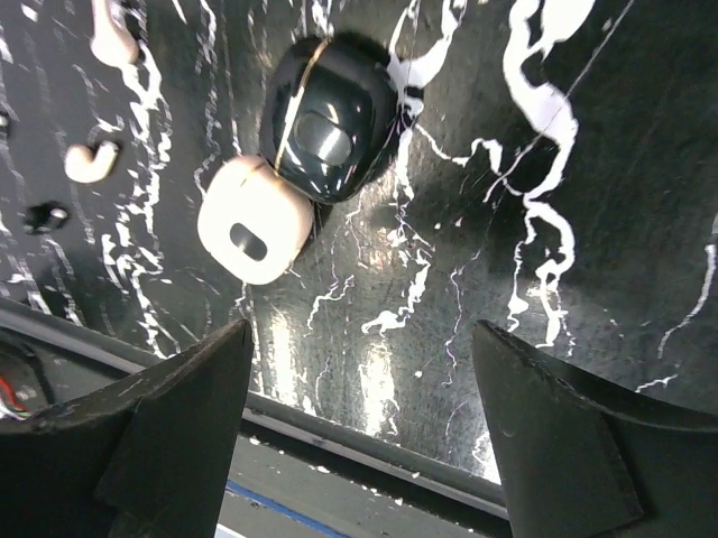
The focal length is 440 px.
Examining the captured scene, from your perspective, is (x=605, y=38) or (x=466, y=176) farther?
(x=466, y=176)

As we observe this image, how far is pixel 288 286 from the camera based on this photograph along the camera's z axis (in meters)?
0.213

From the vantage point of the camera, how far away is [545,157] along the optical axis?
5.59 inches

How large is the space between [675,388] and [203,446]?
0.161m

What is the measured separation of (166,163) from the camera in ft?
0.691

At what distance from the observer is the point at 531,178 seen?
147 mm

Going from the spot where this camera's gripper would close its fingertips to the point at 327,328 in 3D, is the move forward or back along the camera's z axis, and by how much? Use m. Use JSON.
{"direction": "forward", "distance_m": 0.066}

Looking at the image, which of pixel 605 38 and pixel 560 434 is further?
pixel 605 38

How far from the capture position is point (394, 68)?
0.490 feet

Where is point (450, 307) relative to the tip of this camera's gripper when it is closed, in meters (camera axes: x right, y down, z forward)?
(0.038, -0.005, 0.032)

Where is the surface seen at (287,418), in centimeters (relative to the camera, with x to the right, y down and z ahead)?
(-4.6, 8.8, 26.6)

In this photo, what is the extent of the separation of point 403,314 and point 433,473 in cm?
10.5

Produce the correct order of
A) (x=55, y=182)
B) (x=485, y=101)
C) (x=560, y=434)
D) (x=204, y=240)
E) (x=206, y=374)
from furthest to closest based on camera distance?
(x=55, y=182) > (x=204, y=240) > (x=485, y=101) > (x=206, y=374) > (x=560, y=434)

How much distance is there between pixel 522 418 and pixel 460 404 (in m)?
0.102

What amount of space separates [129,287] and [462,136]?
8.70 inches

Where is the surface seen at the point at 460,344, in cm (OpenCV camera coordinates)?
(4.2, 3.0, 18.8)

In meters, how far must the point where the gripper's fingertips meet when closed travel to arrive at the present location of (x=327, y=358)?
0.081

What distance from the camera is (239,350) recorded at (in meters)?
0.140

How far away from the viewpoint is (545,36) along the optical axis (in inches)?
5.03

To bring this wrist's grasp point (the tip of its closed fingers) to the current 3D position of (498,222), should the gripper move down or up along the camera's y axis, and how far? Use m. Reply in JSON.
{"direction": "up", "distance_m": 0.038}

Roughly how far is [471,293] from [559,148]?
2.46 inches

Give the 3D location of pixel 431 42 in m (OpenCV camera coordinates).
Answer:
(0.022, -0.075, 0.141)

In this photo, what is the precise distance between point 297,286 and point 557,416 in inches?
5.72

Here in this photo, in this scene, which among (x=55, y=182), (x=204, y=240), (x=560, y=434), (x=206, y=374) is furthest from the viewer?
(x=55, y=182)

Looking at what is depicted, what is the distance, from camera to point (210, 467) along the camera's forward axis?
4.45 inches

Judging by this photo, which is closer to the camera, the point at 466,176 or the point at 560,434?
the point at 560,434

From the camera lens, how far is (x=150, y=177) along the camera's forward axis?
22.0 centimetres
